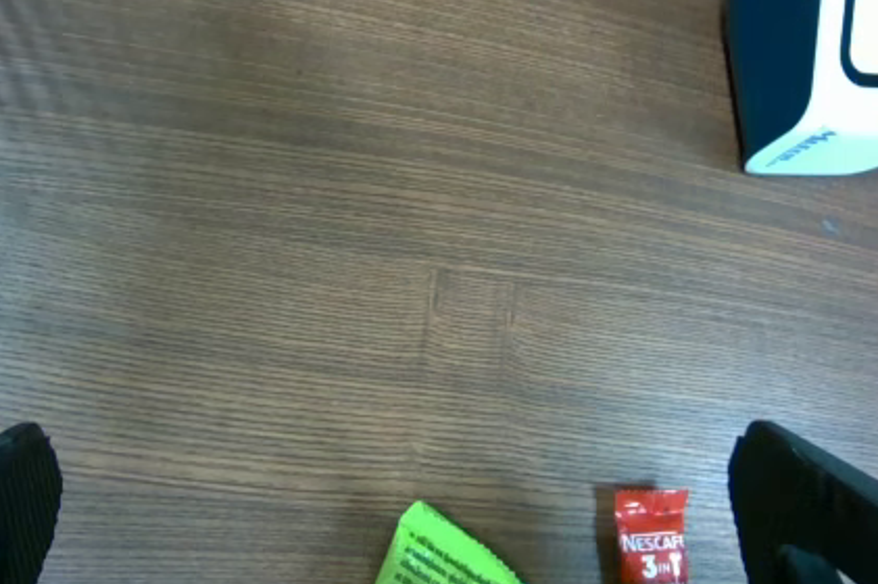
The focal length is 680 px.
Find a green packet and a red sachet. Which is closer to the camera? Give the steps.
Green packet: pixel (434, 564), depth ≈ 26.2 cm
Red sachet: pixel (649, 509), depth ≈ 28.9 cm
Compare the depths: 26.2 < 28.9
Closer: green packet
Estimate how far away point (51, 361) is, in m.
0.250
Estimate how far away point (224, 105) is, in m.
0.288
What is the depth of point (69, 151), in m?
0.268
